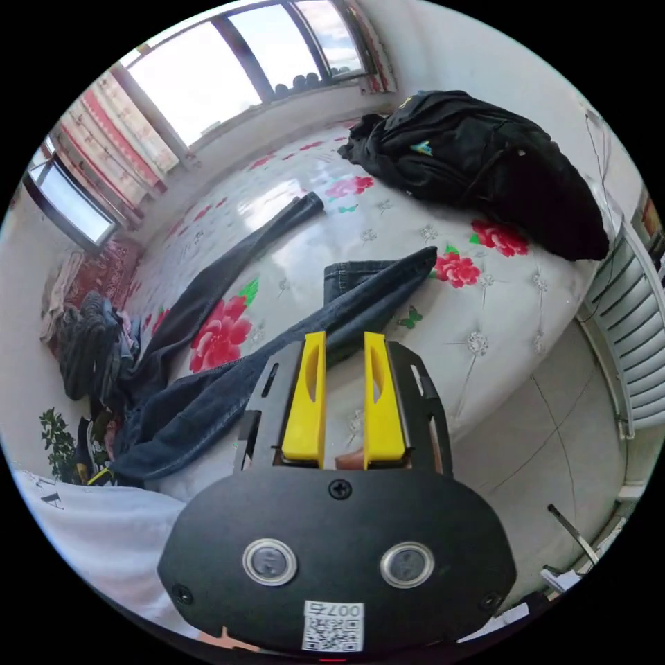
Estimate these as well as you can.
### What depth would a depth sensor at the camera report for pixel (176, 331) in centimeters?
42.8 centimeters

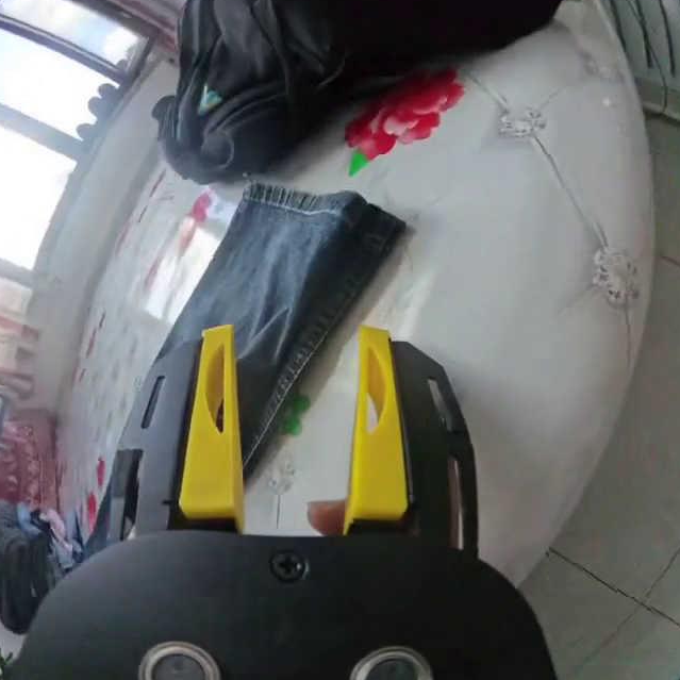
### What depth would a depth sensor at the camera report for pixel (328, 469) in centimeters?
17.9 centimeters

